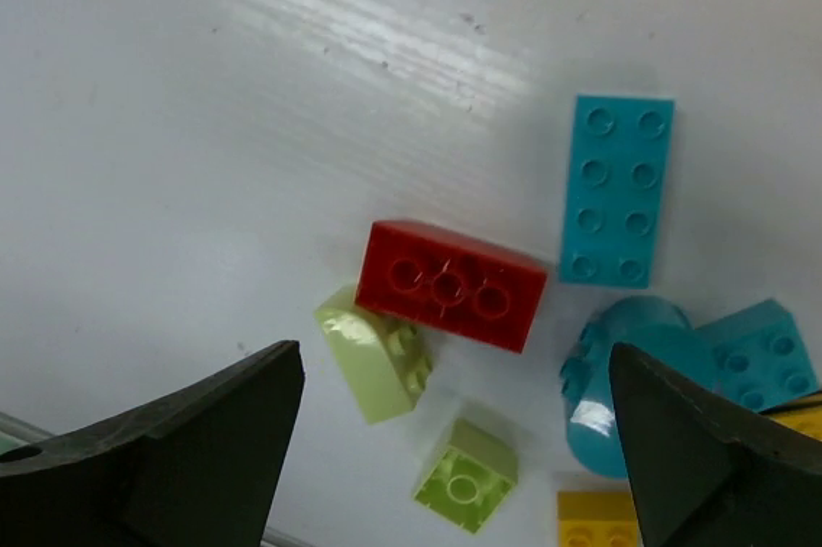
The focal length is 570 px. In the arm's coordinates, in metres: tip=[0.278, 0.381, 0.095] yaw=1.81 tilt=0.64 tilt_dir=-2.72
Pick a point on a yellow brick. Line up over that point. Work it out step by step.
Yellow brick: at (596, 521)
Where the gripper would land: (481, 302)
Offset right in the image ≈ 0.045 m
Offset up in the image ≈ -0.092 m
Image right, in the arm's axes = (cos(yaw), sin(yaw)) = (cos(1.81), sin(1.81)) = (-0.237, 0.972)
Image up, in the arm's axes = (-sin(yaw), cos(yaw)) = (-0.972, -0.237)
Move = offset right * image right + offset up * image up = 0.045 * (-0.237, 0.972) + (-0.092) * (-0.972, -0.237) = (0.079, 0.066) m
Target = tip + move = (0.278, 0.381) + (0.079, 0.066) = (0.357, 0.447) m
Length of the move = sqrt(0.079^2 + 0.066^2) = 0.103 m
Lined up to begin with (within 0.02 m)? 0.103 >= 0.02, so no
